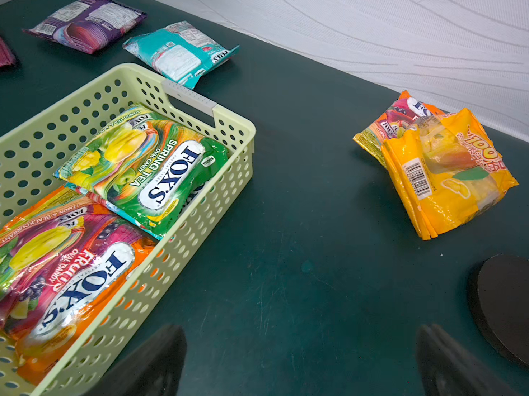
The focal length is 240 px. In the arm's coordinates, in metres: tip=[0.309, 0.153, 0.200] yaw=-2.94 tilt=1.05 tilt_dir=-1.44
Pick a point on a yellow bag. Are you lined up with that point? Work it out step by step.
Yellow bag: at (452, 177)
Where the gripper would land if lowered straight down: (275, 359)
Offset right in the image: about 0.219 m
Offset up in the image: about 0.191 m
Image right, in the arm's axes = (cos(yaw), sin(yaw)) = (cos(-2.94), sin(-2.94)) = (-0.980, -0.200)
Image up, in the arm's axes = (-sin(yaw), cos(yaw)) = (0.200, -0.980)
Move = offset right * image right + offset up * image up = 0.219 * (-0.980, -0.200) + 0.191 * (0.200, -0.980) = (-0.176, -0.231) m
Target = tip + move = (0.309, 0.153) + (-0.176, -0.231) = (0.133, -0.078) m
Length of the move = sqrt((-0.176)^2 + (-0.231)^2) = 0.290 m
Lined up (within 0.02 m)? 0.290 >= 0.02, so no
